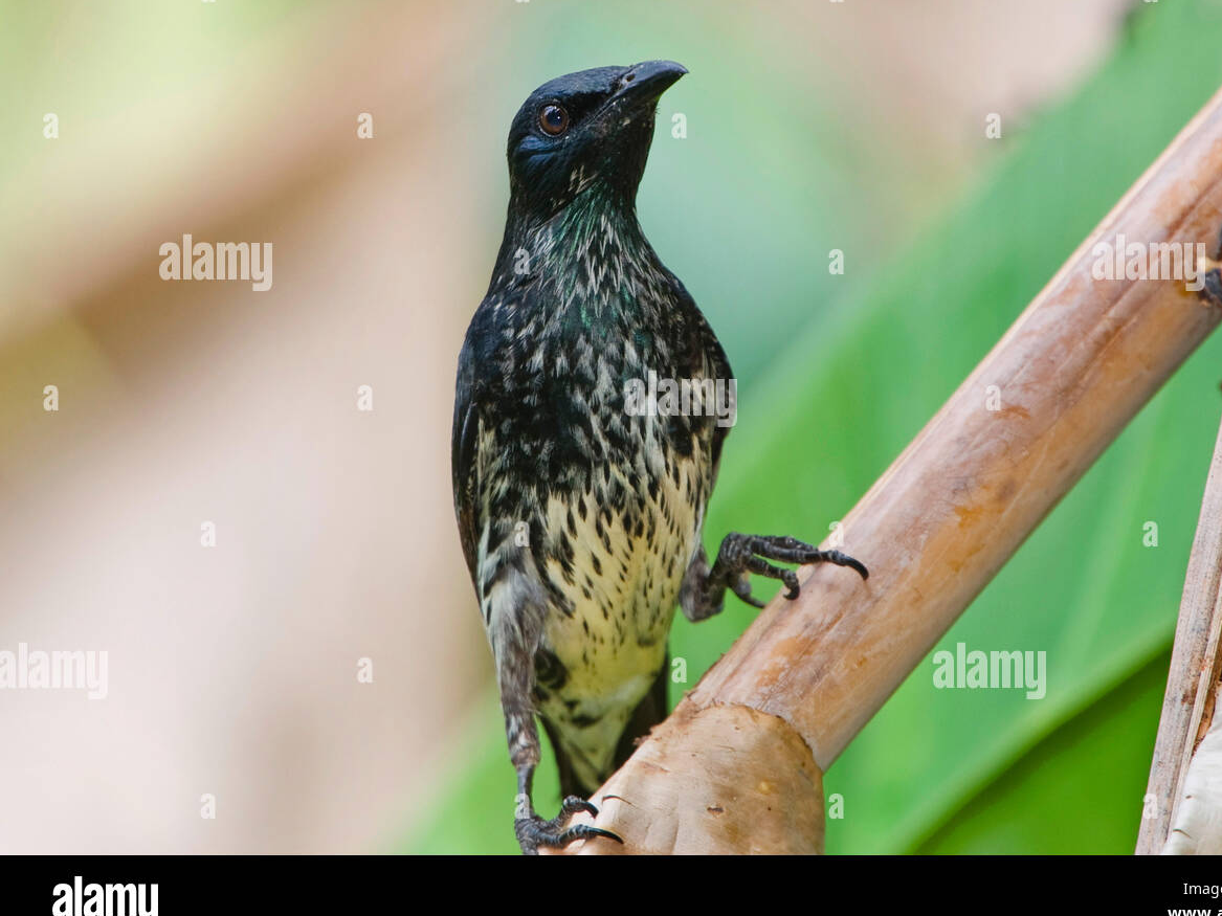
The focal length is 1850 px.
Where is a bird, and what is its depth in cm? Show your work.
Location: (593, 447)
Endpoints: (586, 71), (593, 834)
Size in the image = sqrt((593 - 586)^2 + (834 - 71)^2) = 763 px
Real size ≈ 15.0 cm
Depth = focal length * real size / size in the image = 1850 * 15.0 / 763 = 36.4 cm
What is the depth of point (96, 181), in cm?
44.1
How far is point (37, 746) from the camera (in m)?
0.418
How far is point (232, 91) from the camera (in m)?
0.458
